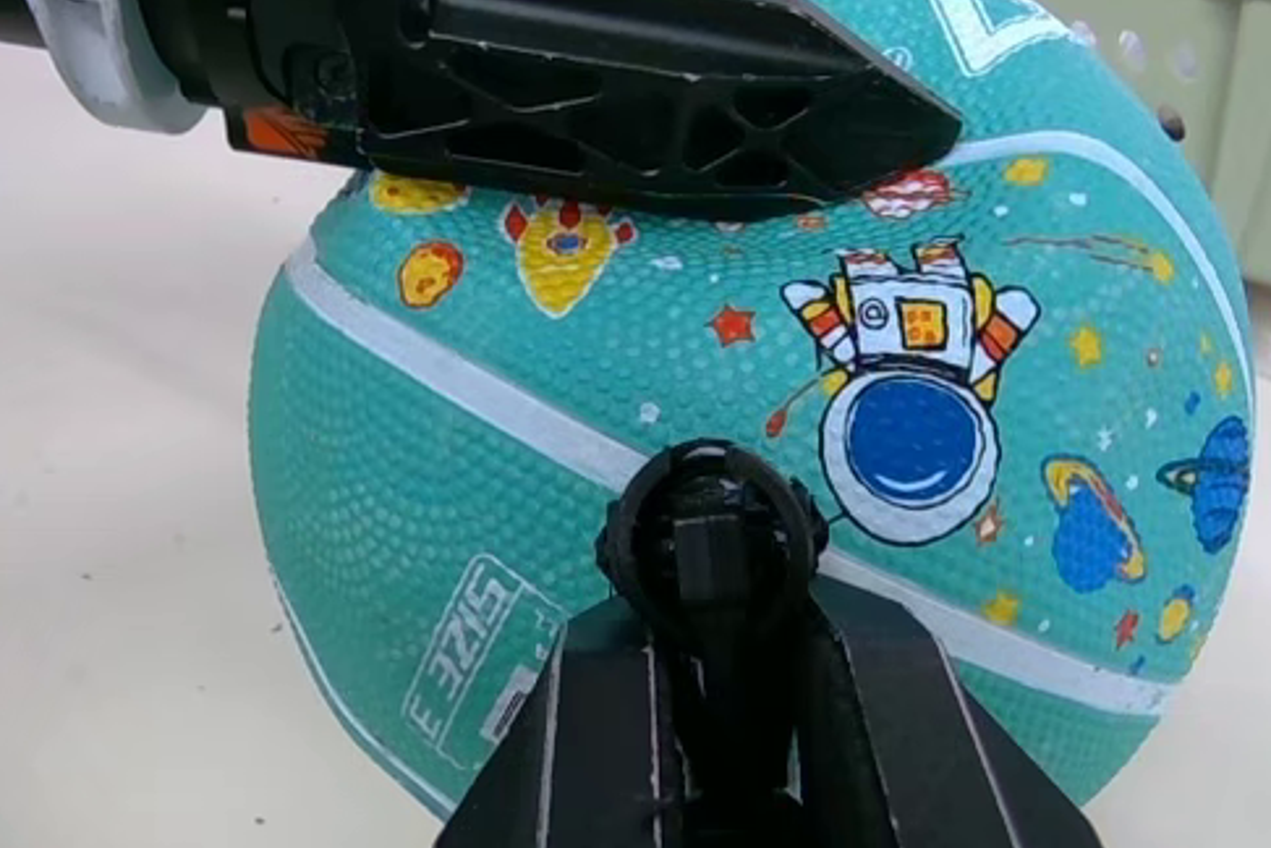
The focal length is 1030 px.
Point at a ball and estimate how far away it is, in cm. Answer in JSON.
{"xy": [989, 349], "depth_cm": 11.6}
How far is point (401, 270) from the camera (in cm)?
13.1
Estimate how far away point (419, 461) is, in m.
0.125
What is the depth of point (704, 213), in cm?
12.8
